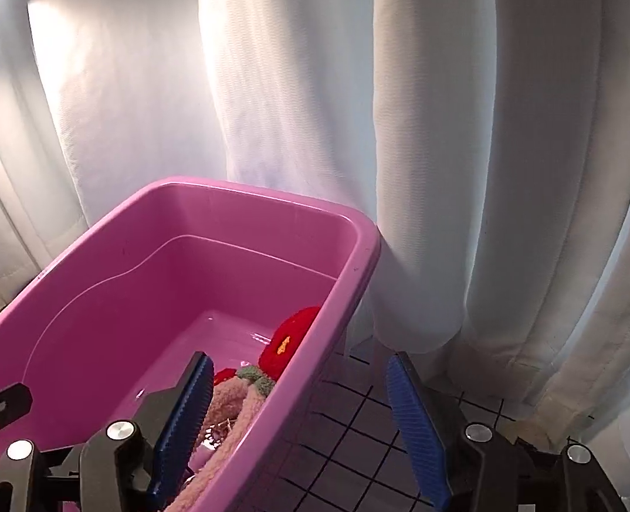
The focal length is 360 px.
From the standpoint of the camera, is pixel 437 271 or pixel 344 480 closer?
pixel 437 271

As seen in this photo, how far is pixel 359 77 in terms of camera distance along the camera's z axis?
0.205 metres

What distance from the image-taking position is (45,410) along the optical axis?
0.823 ft

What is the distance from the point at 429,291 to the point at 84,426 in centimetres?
36.9

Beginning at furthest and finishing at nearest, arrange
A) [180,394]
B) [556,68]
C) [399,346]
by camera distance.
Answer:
[399,346] → [556,68] → [180,394]

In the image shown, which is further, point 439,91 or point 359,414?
point 359,414

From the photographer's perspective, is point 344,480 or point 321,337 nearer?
point 321,337

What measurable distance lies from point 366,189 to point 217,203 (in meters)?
0.149

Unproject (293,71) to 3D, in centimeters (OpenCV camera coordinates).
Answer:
(-1.3, -11.9, 21.2)

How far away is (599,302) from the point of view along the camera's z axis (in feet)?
0.615

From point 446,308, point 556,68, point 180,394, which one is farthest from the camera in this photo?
point 446,308

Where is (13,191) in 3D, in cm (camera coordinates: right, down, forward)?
(-45.0, -10.6, 39.7)

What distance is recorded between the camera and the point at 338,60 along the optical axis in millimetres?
199

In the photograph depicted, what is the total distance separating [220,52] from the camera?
0.250 m

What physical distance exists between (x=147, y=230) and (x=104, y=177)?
86mm

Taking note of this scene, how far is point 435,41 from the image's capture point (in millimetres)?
150

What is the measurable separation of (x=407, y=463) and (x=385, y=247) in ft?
0.675

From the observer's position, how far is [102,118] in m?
0.309

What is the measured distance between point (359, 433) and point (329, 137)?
0.269m

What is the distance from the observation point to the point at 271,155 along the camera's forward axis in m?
0.301

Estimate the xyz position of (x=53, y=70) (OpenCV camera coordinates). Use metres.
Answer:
(-0.253, -0.190, 0.251)

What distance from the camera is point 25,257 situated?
0.464 m

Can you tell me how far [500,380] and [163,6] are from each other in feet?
1.630
